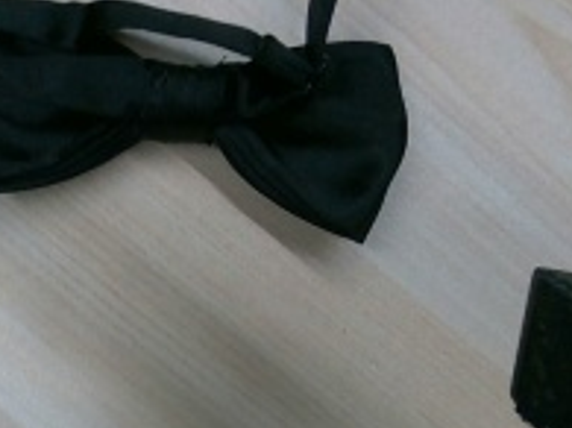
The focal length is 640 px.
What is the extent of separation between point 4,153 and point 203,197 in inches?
1.81

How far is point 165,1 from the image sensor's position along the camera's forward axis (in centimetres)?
15.3

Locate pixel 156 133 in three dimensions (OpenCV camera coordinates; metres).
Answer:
(-0.029, -0.018, 0.142)

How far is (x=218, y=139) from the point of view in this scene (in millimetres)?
139

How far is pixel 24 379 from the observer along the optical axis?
13.8 centimetres

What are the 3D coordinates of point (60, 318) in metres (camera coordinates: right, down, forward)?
(-0.052, 0.024, 0.141)

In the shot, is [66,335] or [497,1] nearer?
[66,335]

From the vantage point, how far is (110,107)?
133 mm

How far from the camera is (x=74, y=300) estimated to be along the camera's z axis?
14.2cm

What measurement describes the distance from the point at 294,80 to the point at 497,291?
0.070 metres

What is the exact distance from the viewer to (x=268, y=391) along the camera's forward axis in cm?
14.7

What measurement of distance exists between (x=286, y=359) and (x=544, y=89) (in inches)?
3.51

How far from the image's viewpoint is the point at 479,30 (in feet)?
0.541

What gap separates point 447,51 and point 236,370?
0.091 m

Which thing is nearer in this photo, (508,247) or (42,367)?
(42,367)

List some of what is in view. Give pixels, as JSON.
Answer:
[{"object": "bow tie", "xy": [171, 109]}]

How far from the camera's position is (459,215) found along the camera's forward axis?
15.9cm

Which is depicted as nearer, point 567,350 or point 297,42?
point 567,350
